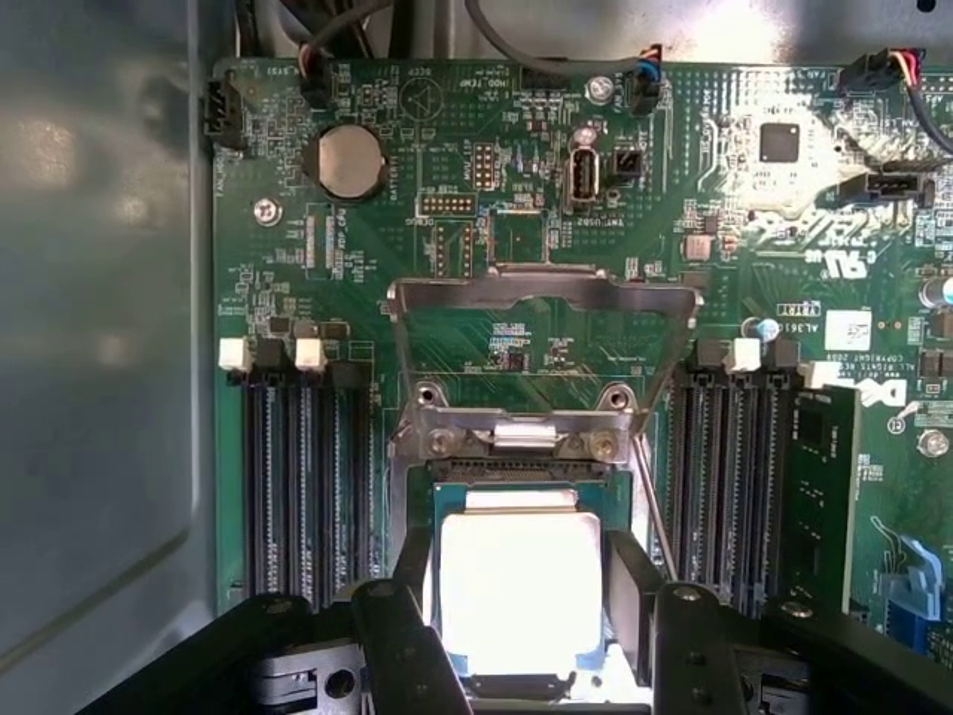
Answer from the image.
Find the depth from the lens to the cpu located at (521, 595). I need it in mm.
137 millimetres
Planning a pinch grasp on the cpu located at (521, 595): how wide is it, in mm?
38 millimetres
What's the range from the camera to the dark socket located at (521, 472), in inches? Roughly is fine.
7 inches
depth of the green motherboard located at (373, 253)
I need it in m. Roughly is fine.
0.17 metres
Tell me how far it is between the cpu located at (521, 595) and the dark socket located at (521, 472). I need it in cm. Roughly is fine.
4 centimetres
